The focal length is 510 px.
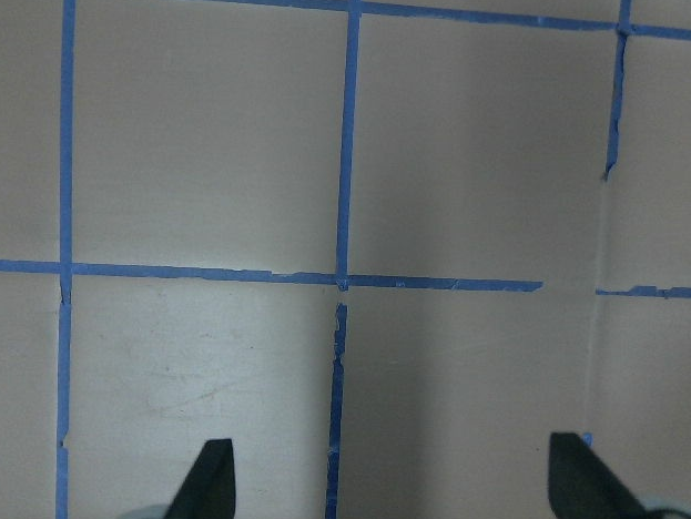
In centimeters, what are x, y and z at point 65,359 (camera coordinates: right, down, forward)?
(-24.6, 8.8, 45.3)

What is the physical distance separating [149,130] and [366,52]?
201 mm

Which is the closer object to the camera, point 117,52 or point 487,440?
point 117,52

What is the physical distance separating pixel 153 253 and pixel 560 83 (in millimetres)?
395

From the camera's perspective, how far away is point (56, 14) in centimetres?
43.4

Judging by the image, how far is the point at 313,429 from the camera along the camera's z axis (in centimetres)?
47.2

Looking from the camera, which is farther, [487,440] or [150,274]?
[487,440]

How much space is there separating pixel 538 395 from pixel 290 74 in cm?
37.2

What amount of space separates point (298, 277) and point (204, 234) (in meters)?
0.091

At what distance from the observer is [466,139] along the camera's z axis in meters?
0.464

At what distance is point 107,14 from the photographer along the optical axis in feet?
1.435

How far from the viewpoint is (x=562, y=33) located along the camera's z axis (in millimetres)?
464

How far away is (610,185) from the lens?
1.561 feet

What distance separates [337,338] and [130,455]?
213mm

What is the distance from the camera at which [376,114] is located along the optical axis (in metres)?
0.458

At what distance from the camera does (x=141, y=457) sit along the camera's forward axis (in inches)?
18.22

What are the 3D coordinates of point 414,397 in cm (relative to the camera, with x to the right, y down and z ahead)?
(6.4, 12.8, 47.6)

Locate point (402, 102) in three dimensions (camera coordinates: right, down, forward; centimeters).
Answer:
(5.0, -14.0, 45.8)

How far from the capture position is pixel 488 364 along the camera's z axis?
1.572 ft

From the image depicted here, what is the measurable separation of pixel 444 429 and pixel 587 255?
8.29 inches

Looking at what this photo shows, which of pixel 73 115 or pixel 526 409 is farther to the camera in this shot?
pixel 526 409
